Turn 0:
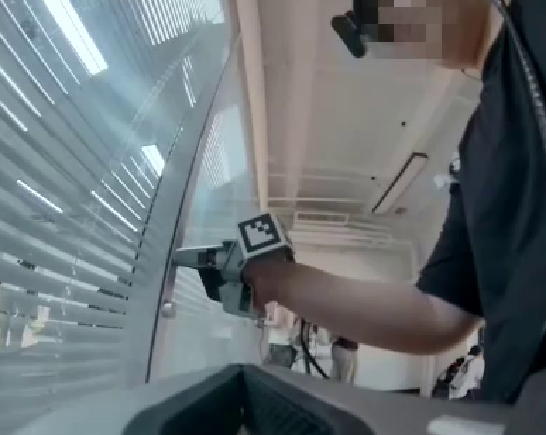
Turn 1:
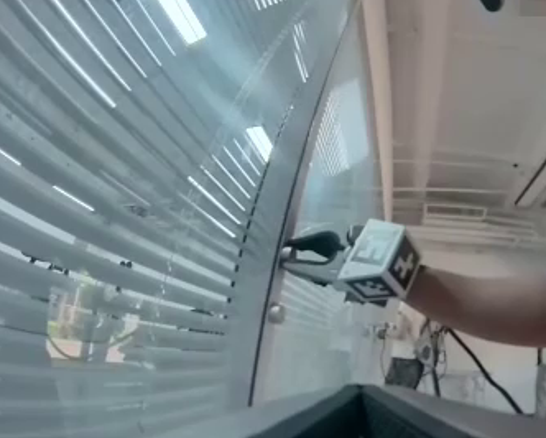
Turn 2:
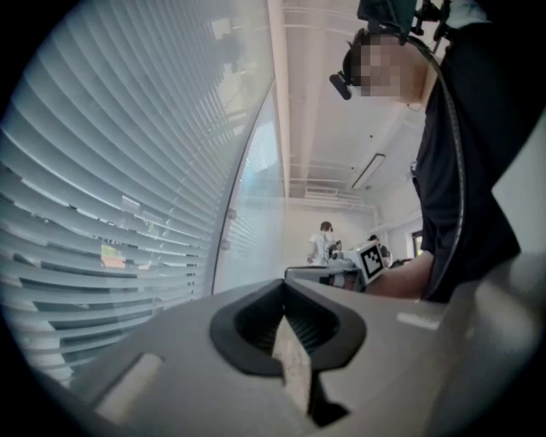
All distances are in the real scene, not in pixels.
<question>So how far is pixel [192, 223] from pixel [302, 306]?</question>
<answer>12.2 inches</answer>
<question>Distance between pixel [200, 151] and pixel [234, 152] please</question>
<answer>7.0 inches</answer>
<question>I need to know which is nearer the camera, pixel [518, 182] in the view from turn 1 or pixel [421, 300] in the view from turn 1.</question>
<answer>pixel [421, 300] in the view from turn 1</answer>
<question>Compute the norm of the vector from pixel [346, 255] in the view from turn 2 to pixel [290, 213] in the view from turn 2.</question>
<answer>129.4 inches</answer>
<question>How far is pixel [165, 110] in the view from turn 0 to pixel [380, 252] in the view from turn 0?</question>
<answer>153.5 inches</answer>
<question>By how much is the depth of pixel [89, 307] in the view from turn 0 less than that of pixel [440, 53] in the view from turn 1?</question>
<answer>63.4 inches</answer>
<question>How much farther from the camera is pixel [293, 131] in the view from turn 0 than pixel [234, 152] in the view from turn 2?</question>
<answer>94.9 inches</answer>
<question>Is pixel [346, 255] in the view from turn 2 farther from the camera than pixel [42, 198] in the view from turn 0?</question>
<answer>yes</answer>
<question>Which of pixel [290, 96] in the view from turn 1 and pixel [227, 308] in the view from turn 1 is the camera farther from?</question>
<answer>pixel [290, 96] in the view from turn 1</answer>
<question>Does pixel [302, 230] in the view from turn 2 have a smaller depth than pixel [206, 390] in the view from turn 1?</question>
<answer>no</answer>
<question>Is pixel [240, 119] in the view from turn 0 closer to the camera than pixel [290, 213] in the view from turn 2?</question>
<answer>yes</answer>
